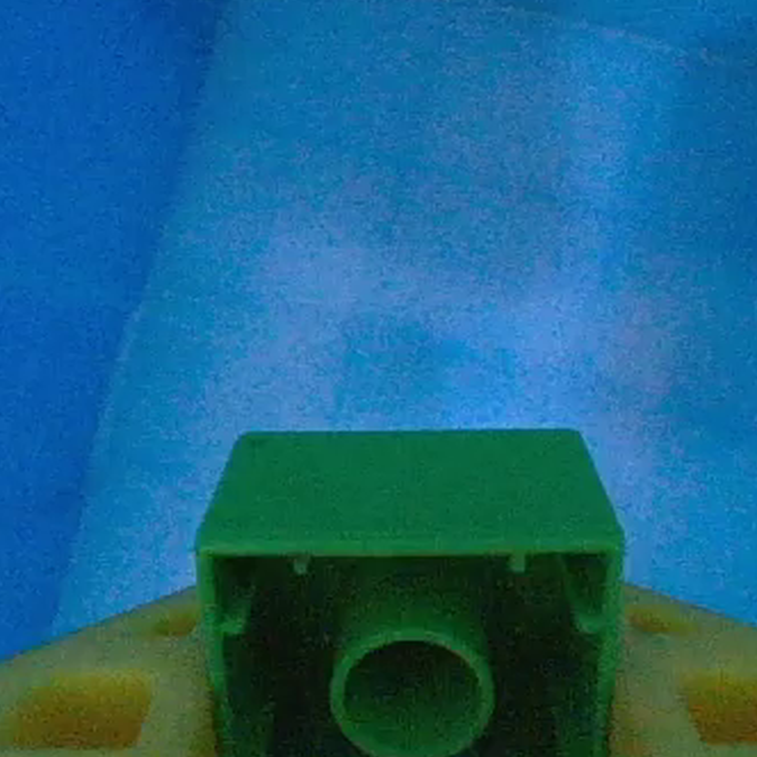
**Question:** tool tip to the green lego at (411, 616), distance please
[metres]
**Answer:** 0.025 metres

